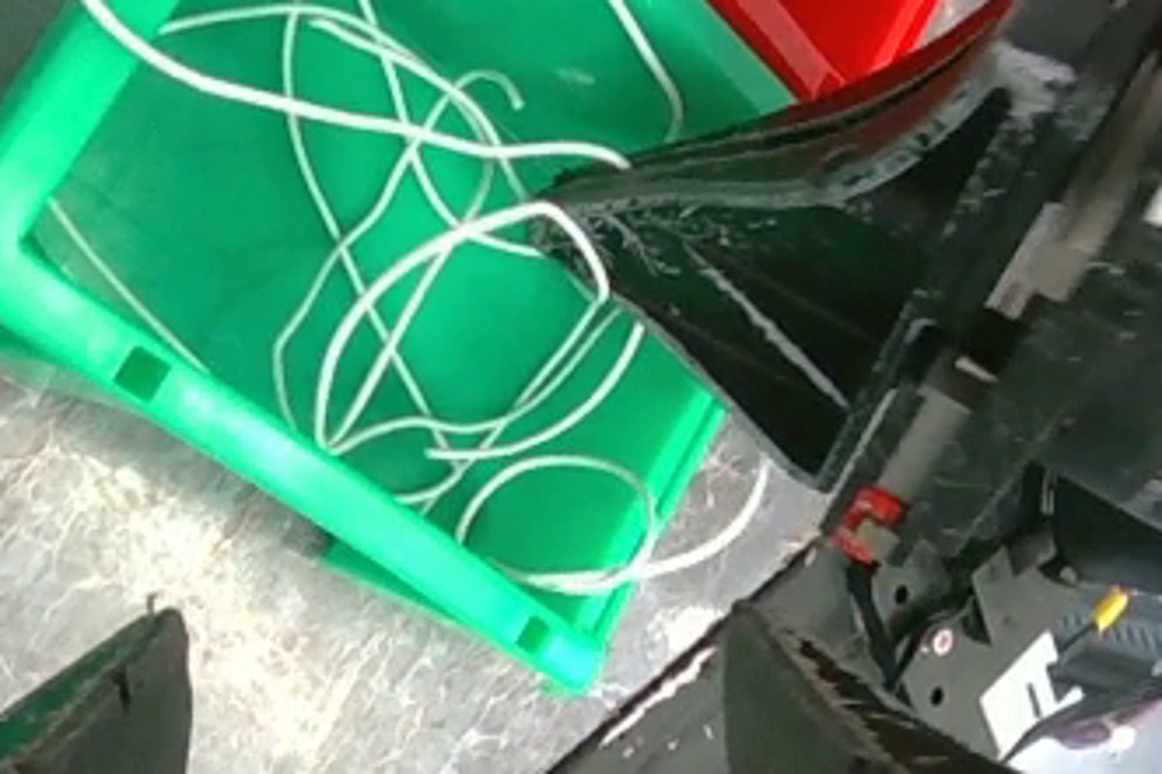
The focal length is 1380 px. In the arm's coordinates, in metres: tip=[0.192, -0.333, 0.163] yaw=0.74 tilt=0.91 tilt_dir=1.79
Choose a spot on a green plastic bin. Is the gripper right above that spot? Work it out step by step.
Green plastic bin: at (246, 243)
Where the gripper would land: (55, 498)
Offset right in the picture: about 0.041 m
Offset up in the picture: about 0.052 m
Picture right, in the arm's axes = (cos(yaw), sin(yaw)) = (cos(0.74), sin(0.74)) = (0.738, 0.674)
Picture up, in the arm's axes = (-sin(yaw), cos(yaw)) = (-0.674, 0.738)
Move = offset right * picture right + offset up * picture up = 0.041 * (0.738, 0.674) + 0.052 * (-0.674, 0.738) = (-0.005, 0.066) m
Target = tip + move = (0.192, -0.333) + (-0.005, 0.066) = (0.187, -0.267) m
Length of the move = sqrt((-0.005)^2 + 0.066^2) = 0.066 m
Lined up (within 0.02 m)? 0.066 >= 0.02, so no
